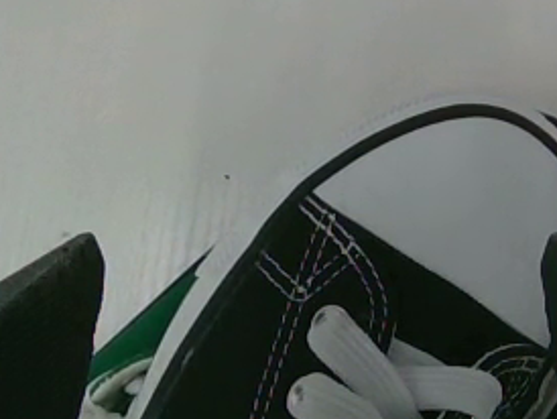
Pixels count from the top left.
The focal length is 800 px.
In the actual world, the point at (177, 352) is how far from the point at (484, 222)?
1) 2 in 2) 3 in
2)
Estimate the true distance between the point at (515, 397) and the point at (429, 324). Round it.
1 in
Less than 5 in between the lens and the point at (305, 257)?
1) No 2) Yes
1)
